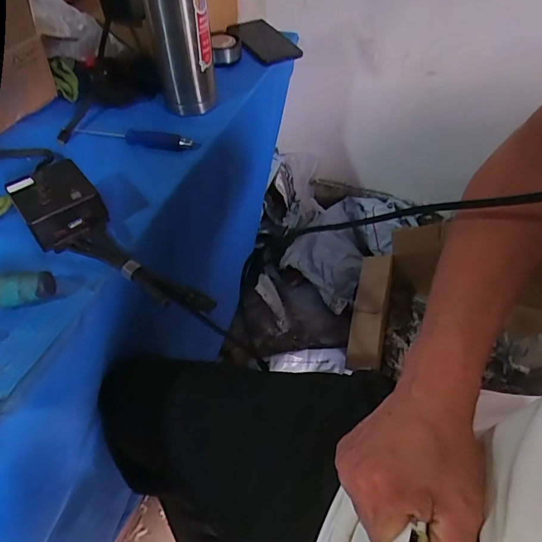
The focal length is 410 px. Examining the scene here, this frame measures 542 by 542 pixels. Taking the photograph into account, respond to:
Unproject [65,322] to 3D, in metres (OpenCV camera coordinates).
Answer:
(-0.185, 0.047, 0.372)

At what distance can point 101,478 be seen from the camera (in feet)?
1.852

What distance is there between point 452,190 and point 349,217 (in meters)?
0.268

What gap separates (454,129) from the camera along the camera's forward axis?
0.852m

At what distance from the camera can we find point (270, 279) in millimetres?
1033

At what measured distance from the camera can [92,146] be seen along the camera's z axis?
21.41 inches

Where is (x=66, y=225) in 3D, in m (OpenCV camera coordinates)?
(-0.205, -0.046, 0.409)

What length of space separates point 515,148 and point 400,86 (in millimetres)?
540

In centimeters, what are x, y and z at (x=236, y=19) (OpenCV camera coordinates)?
(-7.2, -52.2, 83.8)

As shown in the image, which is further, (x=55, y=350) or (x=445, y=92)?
(x=445, y=92)

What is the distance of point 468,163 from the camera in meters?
0.952

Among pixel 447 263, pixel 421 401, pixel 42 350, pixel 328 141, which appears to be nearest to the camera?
pixel 421 401

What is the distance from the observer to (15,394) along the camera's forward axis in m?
0.332

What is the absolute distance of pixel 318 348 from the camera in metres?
1.006

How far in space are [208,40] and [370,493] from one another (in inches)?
21.07

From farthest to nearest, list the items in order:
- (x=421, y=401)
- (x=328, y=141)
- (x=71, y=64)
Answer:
(x=328, y=141) → (x=71, y=64) → (x=421, y=401)

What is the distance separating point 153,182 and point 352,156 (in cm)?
55.4

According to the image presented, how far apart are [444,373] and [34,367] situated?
0.322 m

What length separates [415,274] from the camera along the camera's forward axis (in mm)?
988

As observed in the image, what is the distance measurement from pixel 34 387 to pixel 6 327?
63mm

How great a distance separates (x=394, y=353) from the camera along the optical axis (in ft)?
3.174

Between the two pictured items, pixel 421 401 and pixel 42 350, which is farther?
pixel 42 350
